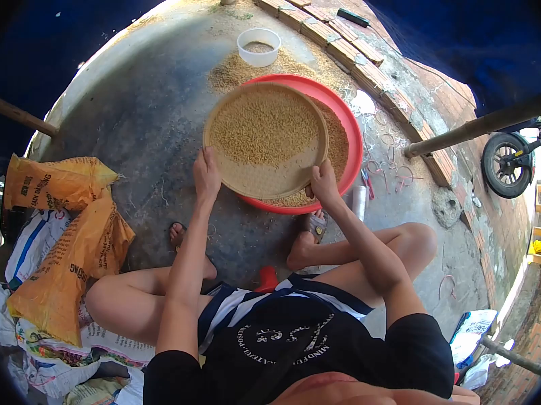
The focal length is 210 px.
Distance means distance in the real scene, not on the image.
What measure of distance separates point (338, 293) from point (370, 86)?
0.82 m

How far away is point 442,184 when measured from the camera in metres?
0.72

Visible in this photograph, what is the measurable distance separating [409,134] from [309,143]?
62.5 cm

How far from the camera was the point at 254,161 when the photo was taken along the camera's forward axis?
0.43 metres

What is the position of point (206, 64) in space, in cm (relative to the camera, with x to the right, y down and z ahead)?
(-28.6, -61.2, 74.0)

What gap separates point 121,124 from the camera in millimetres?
689

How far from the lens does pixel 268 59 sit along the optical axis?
28.30 inches

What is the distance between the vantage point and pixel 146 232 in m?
0.66

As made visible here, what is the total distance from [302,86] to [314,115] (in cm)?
28.5

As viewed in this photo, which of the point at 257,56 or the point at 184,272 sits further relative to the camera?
the point at 257,56

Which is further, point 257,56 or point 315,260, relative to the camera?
point 257,56

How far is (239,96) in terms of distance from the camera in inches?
17.05

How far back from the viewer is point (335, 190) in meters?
0.39

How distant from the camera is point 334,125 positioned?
2.150ft

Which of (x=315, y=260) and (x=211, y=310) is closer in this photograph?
(x=211, y=310)

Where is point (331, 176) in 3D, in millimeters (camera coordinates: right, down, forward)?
(121, -51, 396)

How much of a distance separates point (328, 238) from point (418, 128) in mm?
619

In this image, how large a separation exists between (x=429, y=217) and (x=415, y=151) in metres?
0.31

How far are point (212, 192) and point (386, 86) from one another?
82.9 centimetres

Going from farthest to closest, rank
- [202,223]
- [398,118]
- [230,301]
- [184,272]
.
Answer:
[398,118] > [230,301] > [202,223] > [184,272]

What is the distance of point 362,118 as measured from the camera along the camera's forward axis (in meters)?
0.75

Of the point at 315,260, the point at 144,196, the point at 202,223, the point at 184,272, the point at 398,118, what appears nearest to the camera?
the point at 184,272

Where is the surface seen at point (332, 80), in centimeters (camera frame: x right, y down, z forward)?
(27.1, -53.7, 77.1)
